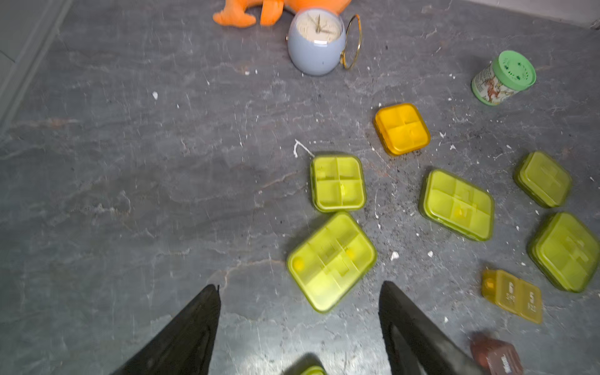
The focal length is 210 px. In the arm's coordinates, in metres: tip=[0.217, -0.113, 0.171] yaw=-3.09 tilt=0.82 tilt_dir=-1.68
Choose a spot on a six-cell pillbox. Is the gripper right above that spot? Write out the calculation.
Six-cell pillbox: at (332, 261)
Where the gripper would land: (276, 274)
Offset right in the picture ≈ 0.059 m
Offset up in the picture ≈ 0.013 m
Picture right, in the arm's axes = (cos(yaw), sin(yaw)) = (cos(-3.09), sin(-3.09)) = (-0.999, -0.052)
Picture up, in the arm's axes = (-sin(yaw), cos(yaw)) = (0.052, -0.999)
Move = offset right × picture right + offset up × picture up = 0.059 × (-0.999, -0.052) + 0.013 × (0.052, -0.999) = (-0.058, -0.016) m
Target = tip + move = (0.217, -0.113) + (-0.058, -0.016) = (0.159, -0.129) m
Distance to move = √((-0.058)² + (-0.016)²) = 0.060 m
Lined up (within 0.02 m)? 0.060 ≥ 0.02, so no
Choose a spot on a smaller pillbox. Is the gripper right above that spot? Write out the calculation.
Smaller pillbox: at (338, 184)
Where the gripper would land: (276, 274)
Offset right in the picture ≈ 0.072 m
Offset up in the picture ≈ 0.097 m
Picture right, in the arm's axes = (cos(yaw), sin(yaw)) = (cos(-3.09), sin(-3.09)) = (-0.999, -0.052)
Picture up, in the arm's axes = (-sin(yaw), cos(yaw)) = (0.052, -0.999)
Move = offset right × picture right + offset up × picture up = 0.072 × (-0.999, -0.052) + 0.097 × (0.052, -0.999) = (-0.067, -0.101) m
Target = tip + move = (0.217, -0.113) + (-0.067, -0.101) = (0.150, -0.214) m
Distance to move = √((-0.067)² + (-0.101)²) = 0.121 m
Lined up (within 0.02 m)? 0.121 ≥ 0.02, so no
